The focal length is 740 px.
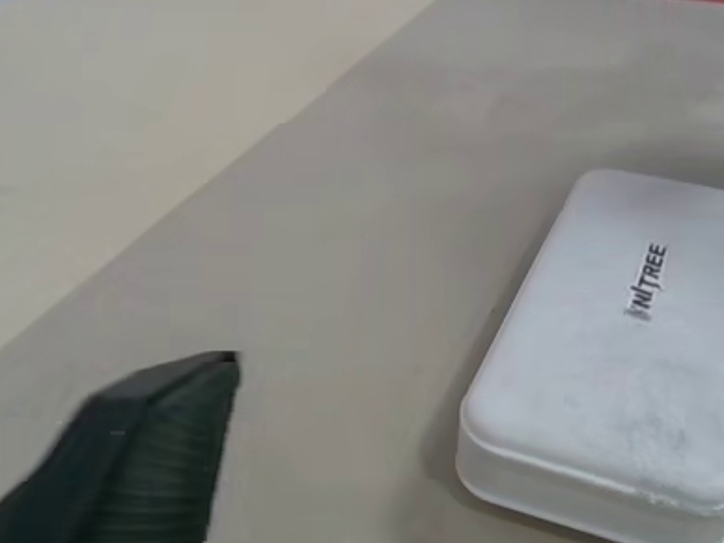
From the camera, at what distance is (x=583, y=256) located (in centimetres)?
28.1

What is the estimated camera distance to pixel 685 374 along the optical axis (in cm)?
21.6

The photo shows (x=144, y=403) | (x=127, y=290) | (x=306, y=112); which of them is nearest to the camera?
(x=144, y=403)

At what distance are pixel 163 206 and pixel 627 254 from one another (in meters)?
0.238

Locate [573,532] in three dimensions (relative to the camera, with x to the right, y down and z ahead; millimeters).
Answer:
(61, 76, 204)

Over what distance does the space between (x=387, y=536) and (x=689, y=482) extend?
0.285 ft

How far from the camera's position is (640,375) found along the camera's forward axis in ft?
0.706

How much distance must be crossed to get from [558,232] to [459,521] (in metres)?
0.134

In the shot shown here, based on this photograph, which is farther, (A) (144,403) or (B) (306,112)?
(B) (306,112)

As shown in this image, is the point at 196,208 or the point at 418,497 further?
the point at 196,208

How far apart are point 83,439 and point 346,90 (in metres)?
0.472

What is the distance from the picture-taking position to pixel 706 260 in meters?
0.275

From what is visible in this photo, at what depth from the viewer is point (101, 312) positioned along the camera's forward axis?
0.323 metres

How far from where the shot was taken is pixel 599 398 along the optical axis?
207mm

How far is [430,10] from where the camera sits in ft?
2.284

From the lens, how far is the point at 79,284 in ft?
1.120

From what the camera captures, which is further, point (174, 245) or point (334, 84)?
point (334, 84)

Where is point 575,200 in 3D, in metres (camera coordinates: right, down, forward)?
(0.095, -0.032, 0.323)

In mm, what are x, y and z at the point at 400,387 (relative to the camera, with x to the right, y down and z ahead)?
(14, 42, 262)

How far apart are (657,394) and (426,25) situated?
512 millimetres

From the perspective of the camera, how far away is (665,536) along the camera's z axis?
0.188 metres

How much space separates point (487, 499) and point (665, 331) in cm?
8.3

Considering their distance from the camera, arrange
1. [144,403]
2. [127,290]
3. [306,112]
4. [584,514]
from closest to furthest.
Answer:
[144,403] < [584,514] < [127,290] < [306,112]
